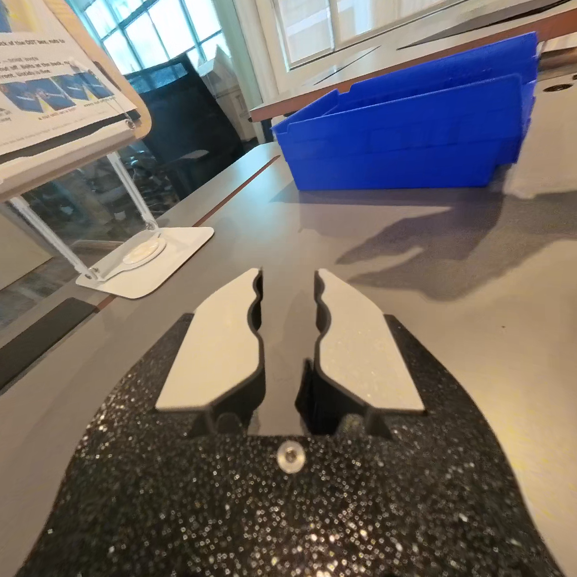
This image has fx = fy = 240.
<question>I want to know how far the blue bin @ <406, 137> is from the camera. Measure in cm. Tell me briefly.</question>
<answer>In this image, the depth of the blue bin @ <406, 137> is roughly 27.6 centimeters.</answer>
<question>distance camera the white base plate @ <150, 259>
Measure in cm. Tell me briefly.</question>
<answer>The distance from the camera to the white base plate @ <150, 259> is 38.5 centimeters.</answer>
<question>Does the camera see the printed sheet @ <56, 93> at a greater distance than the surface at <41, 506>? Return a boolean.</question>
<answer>True</answer>
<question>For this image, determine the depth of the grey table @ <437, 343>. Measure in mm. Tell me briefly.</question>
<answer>Looking through the camera, the grey table @ <437, 343> is about 165 millimeters away.</answer>
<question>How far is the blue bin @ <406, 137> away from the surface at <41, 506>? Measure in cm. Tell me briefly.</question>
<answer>The surface at <41, 506> lies at a distance from the blue bin @ <406, 137> of about 45.2 centimeters.</answer>
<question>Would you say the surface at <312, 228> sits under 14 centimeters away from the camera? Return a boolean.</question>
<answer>False</answer>
